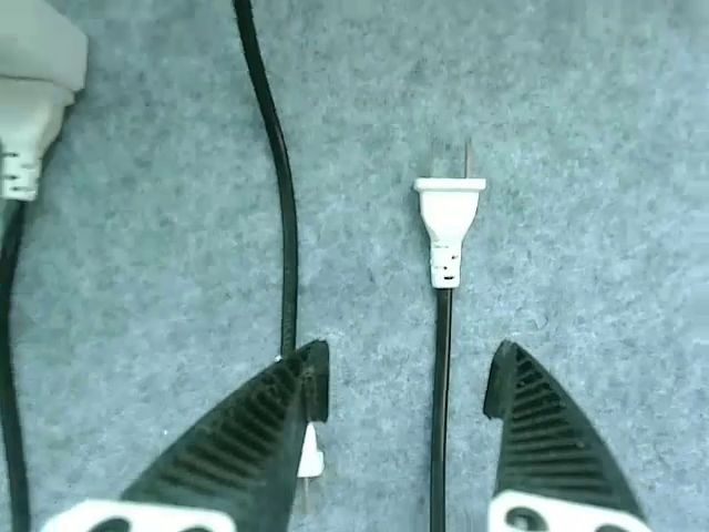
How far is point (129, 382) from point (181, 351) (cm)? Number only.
2.2
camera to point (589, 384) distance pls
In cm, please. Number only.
19.8
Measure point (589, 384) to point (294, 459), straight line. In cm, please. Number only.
14.0
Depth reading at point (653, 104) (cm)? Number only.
20.6
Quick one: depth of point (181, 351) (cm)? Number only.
18.8
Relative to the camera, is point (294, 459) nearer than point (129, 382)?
Yes
